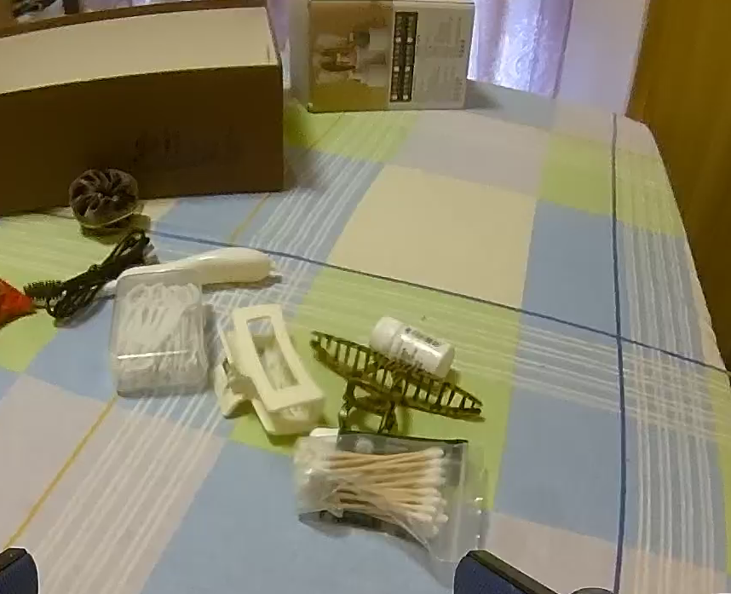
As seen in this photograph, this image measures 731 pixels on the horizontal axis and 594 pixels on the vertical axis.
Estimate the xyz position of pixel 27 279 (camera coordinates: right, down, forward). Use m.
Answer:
(-0.253, -0.020, 0.436)

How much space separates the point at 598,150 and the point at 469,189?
21.4cm

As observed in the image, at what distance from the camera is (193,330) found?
1.210 feet

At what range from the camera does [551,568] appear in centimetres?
29.0

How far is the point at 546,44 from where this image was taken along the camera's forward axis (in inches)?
59.82

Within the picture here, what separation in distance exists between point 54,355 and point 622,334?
15.42 inches

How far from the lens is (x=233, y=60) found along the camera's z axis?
27.20 inches

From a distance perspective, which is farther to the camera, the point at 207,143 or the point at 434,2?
the point at 434,2

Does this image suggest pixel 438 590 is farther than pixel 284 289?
No

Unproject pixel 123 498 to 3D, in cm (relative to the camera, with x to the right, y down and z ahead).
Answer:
(-12.2, 10.2, 29.5)

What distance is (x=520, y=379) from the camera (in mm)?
394

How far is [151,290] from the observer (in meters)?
0.394

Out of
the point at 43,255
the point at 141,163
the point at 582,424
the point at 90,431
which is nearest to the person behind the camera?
the point at 90,431

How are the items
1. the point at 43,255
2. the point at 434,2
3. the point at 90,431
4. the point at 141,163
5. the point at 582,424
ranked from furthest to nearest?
1. the point at 434,2
2. the point at 141,163
3. the point at 43,255
4. the point at 582,424
5. the point at 90,431

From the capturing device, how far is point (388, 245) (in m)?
0.495

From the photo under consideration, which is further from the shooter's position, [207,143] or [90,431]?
[207,143]

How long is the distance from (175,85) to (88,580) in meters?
0.365

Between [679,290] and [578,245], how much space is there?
0.312ft

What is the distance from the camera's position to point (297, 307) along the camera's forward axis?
1.409ft

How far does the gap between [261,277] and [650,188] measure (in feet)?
1.418

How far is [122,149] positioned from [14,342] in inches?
7.51

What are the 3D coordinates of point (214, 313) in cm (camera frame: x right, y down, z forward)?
(-10.1, 1.0, 41.8)

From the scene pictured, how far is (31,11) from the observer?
1414 mm
